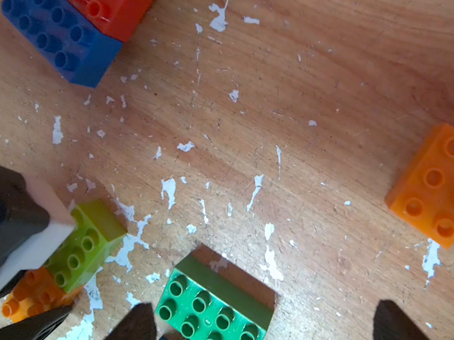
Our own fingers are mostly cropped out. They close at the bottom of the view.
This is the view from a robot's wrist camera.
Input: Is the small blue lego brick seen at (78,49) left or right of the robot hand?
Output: left
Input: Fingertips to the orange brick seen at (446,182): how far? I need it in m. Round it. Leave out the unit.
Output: 0.11
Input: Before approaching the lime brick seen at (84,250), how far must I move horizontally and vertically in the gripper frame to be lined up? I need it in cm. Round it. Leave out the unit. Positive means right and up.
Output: [-12, -6]
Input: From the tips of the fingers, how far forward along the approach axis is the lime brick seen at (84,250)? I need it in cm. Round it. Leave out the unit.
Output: 8
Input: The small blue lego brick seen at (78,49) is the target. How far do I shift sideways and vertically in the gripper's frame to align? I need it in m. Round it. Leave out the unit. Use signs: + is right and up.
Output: [-0.11, 0.06]
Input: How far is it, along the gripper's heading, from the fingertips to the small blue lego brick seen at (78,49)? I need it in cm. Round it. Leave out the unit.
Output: 11
